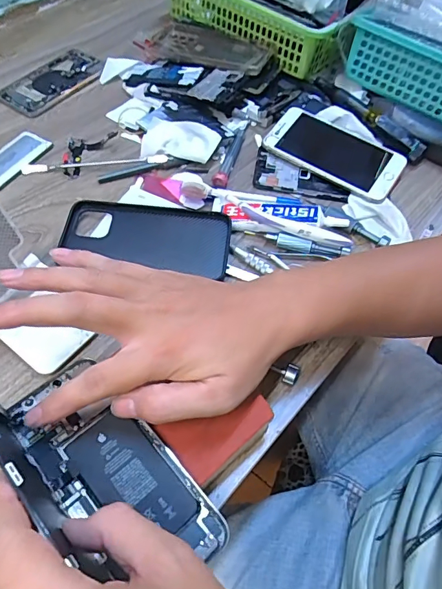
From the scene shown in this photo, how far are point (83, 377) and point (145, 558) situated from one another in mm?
109

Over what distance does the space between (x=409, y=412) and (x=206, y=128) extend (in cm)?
40.7

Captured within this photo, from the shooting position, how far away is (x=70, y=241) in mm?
427

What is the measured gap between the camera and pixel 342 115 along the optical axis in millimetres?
511

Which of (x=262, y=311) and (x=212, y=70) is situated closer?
(x=262, y=311)

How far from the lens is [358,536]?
40.4cm

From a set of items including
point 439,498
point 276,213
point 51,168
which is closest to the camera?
point 439,498

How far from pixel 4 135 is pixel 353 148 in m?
0.415

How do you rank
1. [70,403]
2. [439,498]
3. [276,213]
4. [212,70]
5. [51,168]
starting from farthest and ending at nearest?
[212,70] > [51,168] > [276,213] > [439,498] > [70,403]

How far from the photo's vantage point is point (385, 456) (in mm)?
478

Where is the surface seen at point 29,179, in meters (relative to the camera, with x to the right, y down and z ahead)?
(-0.214, -0.129, 0.480)

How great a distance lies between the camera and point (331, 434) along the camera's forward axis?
53.4 cm

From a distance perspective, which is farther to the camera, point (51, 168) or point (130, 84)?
point (130, 84)

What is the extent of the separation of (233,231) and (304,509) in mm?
305

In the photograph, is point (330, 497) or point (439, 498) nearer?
point (439, 498)

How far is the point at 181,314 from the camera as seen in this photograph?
0.906 feet

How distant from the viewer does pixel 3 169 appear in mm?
469

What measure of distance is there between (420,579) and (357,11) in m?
0.594

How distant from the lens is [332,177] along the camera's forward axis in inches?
18.99

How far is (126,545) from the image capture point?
195 millimetres

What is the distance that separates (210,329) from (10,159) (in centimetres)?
35.0

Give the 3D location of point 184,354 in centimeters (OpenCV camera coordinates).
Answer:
(-2.2, 3.7, 26.4)

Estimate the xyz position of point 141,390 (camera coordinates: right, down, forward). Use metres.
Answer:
(-0.049, 0.059, 0.266)
